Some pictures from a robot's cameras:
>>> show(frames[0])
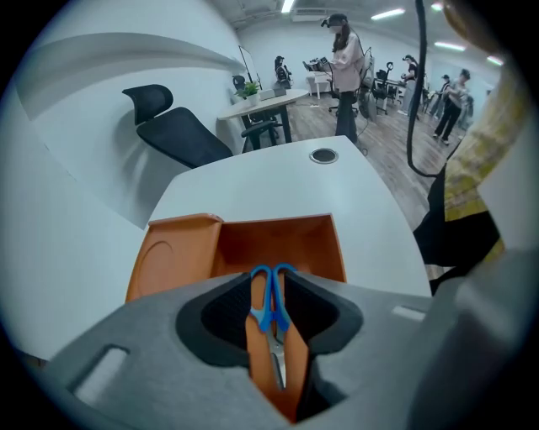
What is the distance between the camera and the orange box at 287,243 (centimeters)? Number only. 17.0
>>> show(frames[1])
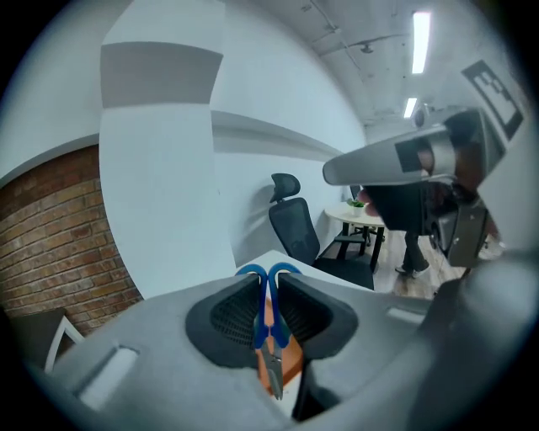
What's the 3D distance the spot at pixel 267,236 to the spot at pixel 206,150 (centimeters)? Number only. 72.4
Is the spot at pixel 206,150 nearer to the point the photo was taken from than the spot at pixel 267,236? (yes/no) yes
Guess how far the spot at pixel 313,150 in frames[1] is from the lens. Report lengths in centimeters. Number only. 127.9
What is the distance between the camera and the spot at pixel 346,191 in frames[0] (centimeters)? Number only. 19.8
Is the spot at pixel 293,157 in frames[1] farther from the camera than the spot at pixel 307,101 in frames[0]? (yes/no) no
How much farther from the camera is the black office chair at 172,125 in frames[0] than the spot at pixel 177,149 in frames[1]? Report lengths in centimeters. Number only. 9.0
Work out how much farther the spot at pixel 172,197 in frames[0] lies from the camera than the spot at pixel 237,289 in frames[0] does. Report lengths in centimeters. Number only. 26.1
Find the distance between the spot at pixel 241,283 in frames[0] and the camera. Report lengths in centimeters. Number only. 8.9
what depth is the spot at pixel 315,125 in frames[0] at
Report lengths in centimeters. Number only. 180.6
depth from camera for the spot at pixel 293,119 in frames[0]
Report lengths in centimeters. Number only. 212.9
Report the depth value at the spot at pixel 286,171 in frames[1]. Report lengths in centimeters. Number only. 102.7
